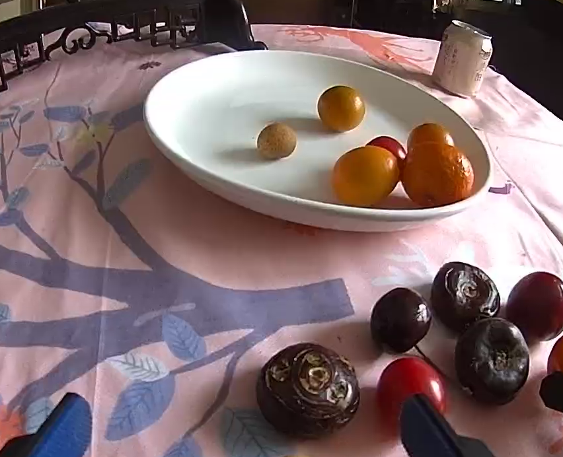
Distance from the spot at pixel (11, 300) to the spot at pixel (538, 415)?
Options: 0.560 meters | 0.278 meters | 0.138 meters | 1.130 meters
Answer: 0.278 meters
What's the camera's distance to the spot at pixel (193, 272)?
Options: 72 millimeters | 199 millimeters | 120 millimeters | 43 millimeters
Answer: 199 millimeters
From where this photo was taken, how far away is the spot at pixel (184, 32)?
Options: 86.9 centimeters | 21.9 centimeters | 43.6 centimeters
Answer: 43.6 centimeters
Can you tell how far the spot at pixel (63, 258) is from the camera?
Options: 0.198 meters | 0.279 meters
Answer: 0.198 meters
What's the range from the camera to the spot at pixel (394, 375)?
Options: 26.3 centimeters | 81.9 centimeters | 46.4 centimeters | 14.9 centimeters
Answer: 14.9 centimeters
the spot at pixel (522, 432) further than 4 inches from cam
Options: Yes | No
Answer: Yes
